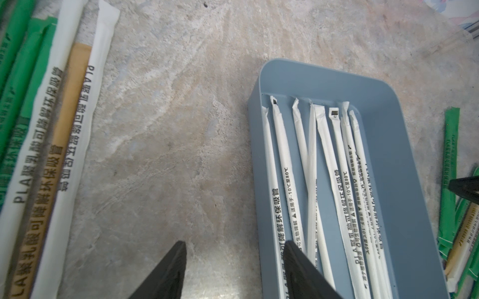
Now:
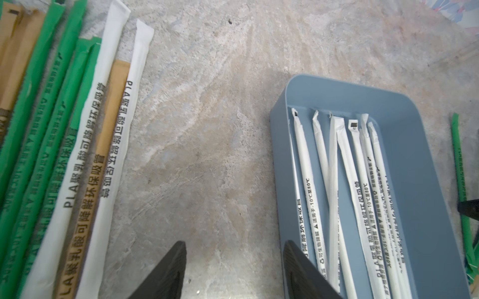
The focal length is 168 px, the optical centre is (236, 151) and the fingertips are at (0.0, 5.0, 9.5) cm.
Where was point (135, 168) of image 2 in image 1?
[99, 159]
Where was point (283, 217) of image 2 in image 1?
[260, 208]
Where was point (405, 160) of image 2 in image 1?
[384, 148]
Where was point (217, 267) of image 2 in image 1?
[190, 261]
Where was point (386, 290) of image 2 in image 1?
[364, 276]
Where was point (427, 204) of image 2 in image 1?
[405, 191]
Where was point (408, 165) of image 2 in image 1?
[387, 152]
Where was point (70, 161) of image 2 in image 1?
[21, 153]
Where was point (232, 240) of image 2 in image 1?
[207, 232]
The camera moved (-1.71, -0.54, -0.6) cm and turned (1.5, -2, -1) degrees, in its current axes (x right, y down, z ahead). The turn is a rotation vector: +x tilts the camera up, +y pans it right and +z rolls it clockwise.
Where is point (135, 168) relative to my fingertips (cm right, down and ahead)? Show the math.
In image 1: (99, 159)
Lens distortion: small
With the camera's turn undone = (99, 159) rotated by (-1.5, 2, 1) degrees = (108, 161)
Parallax in x = 108 − 135 = -27 px
Pixels from centre = 108 − 236 = -128 px
Depth = (focal length × move right − pixels from centre × move ahead) ÷ parallax = (168 × (-1.71) − (-128) × (-0.6)) ÷ (-27) = (-287.28 − 76.8) ÷ (-27) = -364.08 ÷ (-27) = 13.5 cm
Right of the camera = (x − centre x) × depth ÷ focal length = (135 − 236) × 13.5 ÷ 168 = -8.1 cm
Down from the camera = (y − centre y) × depth ÷ focal length = (168 − 151) × 13.5 ÷ 168 = 1.4 cm
From the fingertips = (right, down, depth) − fingertips = (-8.1, 1.4, 13.5) − (0.0, 5.0, 9.5) = (-8.1, -3.6, 4.0) cm
Between the fingers? no
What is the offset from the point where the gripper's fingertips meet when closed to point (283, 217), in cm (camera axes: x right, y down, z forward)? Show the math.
In image 1: (260, 208)
Lens distortion: small
With the camera's turn undone = (260, 208) rotated by (-1.5, 2, 1) degrees = (265, 214)
Parallax in x = 265 − 283 = -18 px
Pixels from centre = 265 − 236 = 29 px
Depth = (focal length × move right − pixels from centre × move ahead) ÷ parallax = (168 × (-1.71) − 29 × (-0.6)) ÷ (-18) = (-287.28 − (-17.4)) ÷ (-18) = -269.88 ÷ (-18) = 15.0 cm
Right of the camera ≈ 4.1 cm
Down from the camera ≈ 5.6 cm
From the fingertips = (right, down, depth) − fingertips = (4.1, 5.6, 15.0) − (0.0, 5.0, 9.5) = (4.1, 0.6, 5.5) cm
Between the fingers? no
